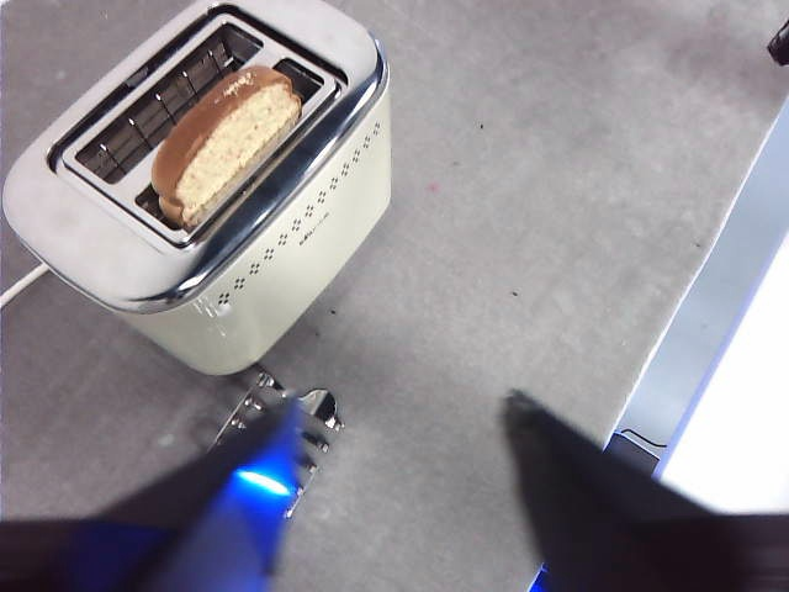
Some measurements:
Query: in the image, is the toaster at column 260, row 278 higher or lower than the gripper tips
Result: Higher
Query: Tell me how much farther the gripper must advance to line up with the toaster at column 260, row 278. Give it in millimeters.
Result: 239
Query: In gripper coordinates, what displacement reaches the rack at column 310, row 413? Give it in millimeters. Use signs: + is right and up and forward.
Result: (-78, -182, 287)
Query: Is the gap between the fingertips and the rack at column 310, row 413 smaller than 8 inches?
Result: No
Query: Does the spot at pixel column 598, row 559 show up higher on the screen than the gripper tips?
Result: No
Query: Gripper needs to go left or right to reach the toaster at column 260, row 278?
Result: left
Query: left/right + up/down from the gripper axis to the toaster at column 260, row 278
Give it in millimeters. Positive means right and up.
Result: (-95, -47)
